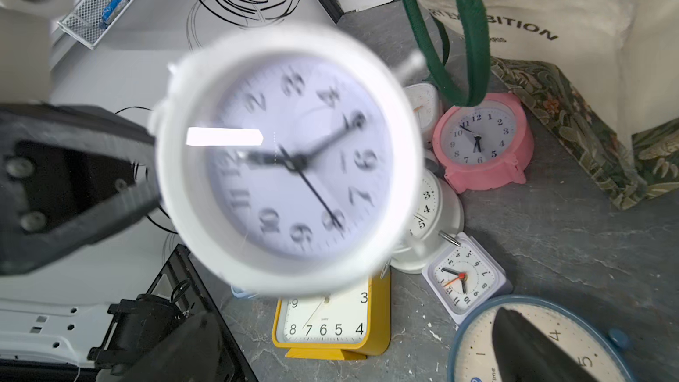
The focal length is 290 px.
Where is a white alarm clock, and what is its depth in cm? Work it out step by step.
Position in the image: (465, 276)
Edges: (436, 296), (491, 257)
Apparent size = √((491 - 436)² + (296 - 257)²) = 67 px
Physical size ≈ 6.3 cm
Depth = focal length × physical size / apparent size = 290 × 6.3 / 67 = 27.3 cm
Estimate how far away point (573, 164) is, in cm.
29.9
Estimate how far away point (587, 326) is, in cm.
20.9
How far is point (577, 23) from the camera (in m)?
0.19
